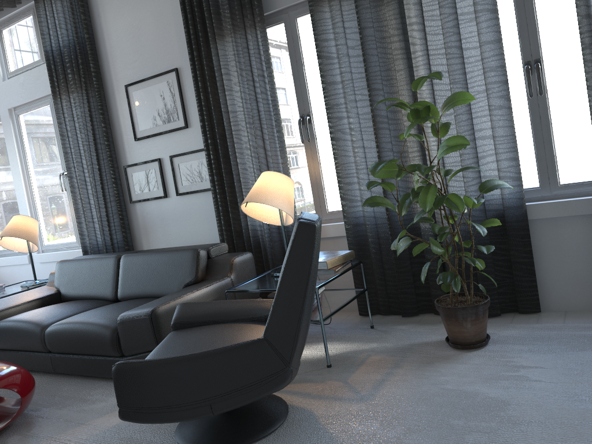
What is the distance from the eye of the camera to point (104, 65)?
4334 millimetres

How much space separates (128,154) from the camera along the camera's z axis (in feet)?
14.2

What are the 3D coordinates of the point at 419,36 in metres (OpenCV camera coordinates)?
(0.69, -0.93, 2.88)

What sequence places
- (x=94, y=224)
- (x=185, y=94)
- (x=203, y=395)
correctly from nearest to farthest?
(x=203, y=395) < (x=185, y=94) < (x=94, y=224)

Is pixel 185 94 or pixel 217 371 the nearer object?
pixel 217 371

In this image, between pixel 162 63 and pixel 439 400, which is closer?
pixel 439 400

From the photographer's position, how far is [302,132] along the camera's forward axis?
3.51m

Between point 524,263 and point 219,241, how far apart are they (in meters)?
2.18

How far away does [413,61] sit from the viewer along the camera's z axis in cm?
295

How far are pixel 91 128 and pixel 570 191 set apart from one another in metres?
3.63

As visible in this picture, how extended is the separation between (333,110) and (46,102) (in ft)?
10.1

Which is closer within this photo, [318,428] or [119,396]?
[119,396]

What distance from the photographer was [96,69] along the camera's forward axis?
169 inches

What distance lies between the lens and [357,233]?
10.6 feet

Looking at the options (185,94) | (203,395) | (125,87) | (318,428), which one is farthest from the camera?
(125,87)

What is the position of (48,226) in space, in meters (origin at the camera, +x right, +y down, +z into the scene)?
(-2.47, 0.25, 5.12)

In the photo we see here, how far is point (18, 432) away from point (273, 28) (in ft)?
9.15

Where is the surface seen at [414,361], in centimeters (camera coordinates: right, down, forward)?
(57, 76, 245)

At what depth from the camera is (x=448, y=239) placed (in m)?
2.92

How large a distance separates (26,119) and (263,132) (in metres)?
2.91

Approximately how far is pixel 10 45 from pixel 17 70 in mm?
279

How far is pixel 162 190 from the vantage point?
4175mm

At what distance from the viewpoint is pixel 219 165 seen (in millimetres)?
3734
